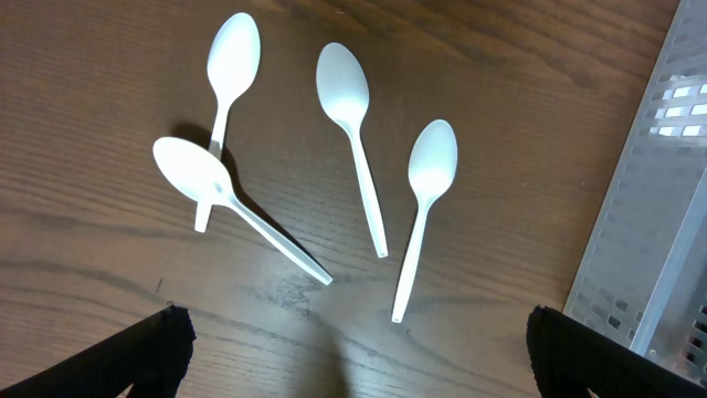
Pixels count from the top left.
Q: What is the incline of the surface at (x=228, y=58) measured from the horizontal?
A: ~6°
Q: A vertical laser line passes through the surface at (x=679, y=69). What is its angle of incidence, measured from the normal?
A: ~87°
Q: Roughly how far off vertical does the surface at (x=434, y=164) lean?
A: ~83°
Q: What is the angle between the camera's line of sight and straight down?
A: ~10°
